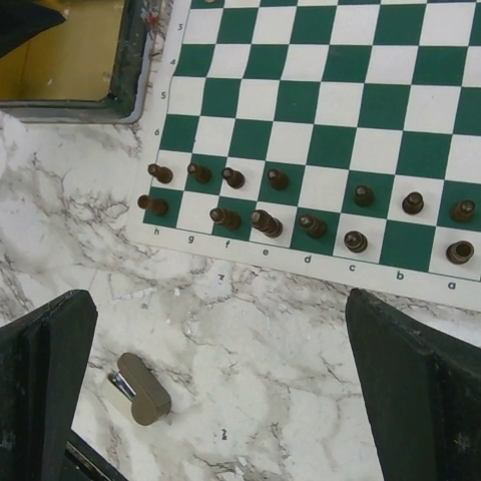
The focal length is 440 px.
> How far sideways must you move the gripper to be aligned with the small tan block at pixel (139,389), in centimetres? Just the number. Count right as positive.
-7.7
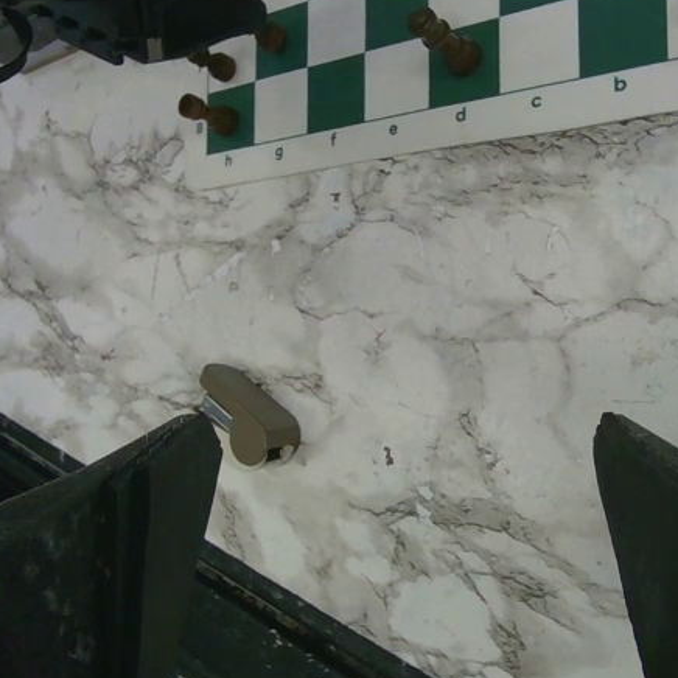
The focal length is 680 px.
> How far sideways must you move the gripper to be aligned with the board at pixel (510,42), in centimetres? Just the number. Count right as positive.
4.4
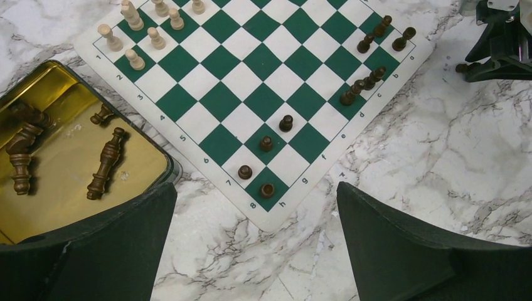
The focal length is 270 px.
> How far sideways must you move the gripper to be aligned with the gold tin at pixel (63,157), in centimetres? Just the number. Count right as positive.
-22.1
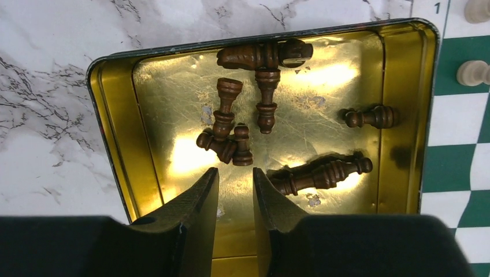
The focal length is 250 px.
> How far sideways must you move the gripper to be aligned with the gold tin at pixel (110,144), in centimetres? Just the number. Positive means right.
-6.7
